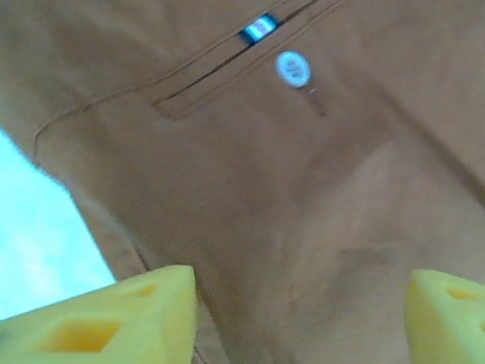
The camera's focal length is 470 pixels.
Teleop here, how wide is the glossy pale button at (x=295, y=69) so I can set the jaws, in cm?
1.6
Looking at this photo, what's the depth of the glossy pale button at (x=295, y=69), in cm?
22.7
